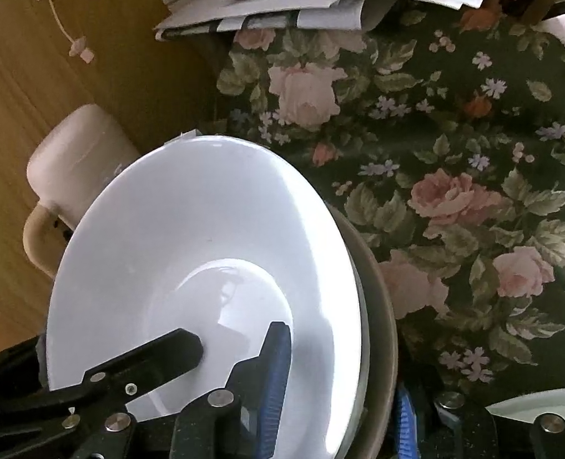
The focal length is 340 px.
<question>The flowered desk at (535, 216) — depth in m? Leave out the unit.</question>
<answer>0.164</answer>
<question>I want to know how far the spot at (50, 334) is from the camera. (Unit: m) Leave out the unit.</question>
<answer>0.124</answer>
<question>Tell me how far into the scene the spot at (268, 62) sits, measured from the camera. (Unit: m) Leave out the unit.</question>
<answer>0.222</answer>
<question>The spot at (293, 82) is how far from the camera in m? Leave out the unit.</question>
<answer>0.223</answer>
<question>Need depth of the spot at (45, 203) from the camera. (Unit: m) Leave out the unit.</question>
<answer>0.200</answer>
<question>Figure out whether the spot at (137, 51) or the spot at (392, 89) is nearer the camera.</question>
<answer>spot at (392, 89)</answer>
